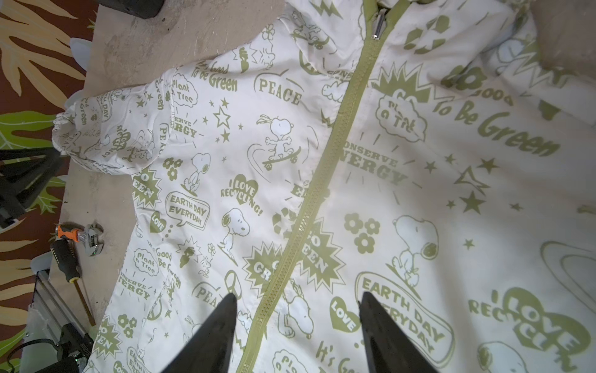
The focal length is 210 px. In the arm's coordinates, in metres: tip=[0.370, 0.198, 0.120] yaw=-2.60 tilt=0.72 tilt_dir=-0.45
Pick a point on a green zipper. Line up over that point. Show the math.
Green zipper: at (322, 168)
Where the gripper would land: (349, 259)
Gap right in the image ≈ -0.024 m
Gap up in the image ≈ 0.081 m
Image right, in the arm's axes = (cos(yaw), sin(yaw)) = (cos(-2.60), sin(-2.60)) = (-0.857, -0.516)
Image up, in the arm's axes = (-sin(yaw), cos(yaw)) = (0.516, -0.857)
Move = gap right · image right + gap up · image up = -0.024 · (-0.857, -0.516) + 0.081 · (0.516, -0.857) = (0.062, -0.057) m
Goal = tip + move = (0.370, 0.198) + (0.062, -0.057) = (0.432, 0.141) m
Distance to move = √(0.062² + (-0.057)²) = 0.084 m
Lined up to begin with (within 0.02 m)? 0.084 ≥ 0.02, so no
